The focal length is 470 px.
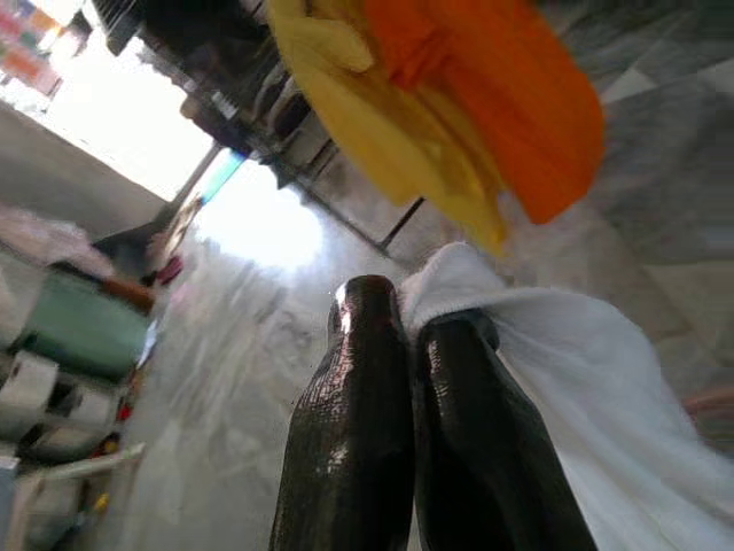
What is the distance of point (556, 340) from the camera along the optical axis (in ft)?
0.333

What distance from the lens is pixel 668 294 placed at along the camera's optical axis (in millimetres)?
846

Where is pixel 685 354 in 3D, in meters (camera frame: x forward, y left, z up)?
(0.813, -0.557, -0.141)

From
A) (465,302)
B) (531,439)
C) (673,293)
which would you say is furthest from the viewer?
(673,293)

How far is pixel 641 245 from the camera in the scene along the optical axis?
0.889 meters

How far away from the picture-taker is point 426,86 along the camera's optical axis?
27.07 inches

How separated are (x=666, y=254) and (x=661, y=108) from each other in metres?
0.341

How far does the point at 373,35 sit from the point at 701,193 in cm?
68.9

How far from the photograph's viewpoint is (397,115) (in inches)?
25.41

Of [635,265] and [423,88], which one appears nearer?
[423,88]

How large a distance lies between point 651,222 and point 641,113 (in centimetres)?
28.0

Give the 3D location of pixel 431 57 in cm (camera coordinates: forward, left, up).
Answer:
(62.5, -8.3, 29.3)

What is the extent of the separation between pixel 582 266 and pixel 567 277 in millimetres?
35

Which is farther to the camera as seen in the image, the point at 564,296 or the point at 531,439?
the point at 564,296

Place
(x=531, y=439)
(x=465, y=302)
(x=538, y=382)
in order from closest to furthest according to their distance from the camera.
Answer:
(x=531, y=439)
(x=465, y=302)
(x=538, y=382)

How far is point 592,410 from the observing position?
0.110 meters

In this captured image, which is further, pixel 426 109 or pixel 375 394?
pixel 426 109

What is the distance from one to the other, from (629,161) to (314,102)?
0.714m

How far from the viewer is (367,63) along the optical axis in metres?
0.607

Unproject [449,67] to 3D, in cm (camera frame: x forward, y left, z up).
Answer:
(67.3, -11.4, 30.2)

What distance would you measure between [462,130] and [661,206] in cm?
45.6

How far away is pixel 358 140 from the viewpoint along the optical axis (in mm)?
649

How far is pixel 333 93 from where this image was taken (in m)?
0.604
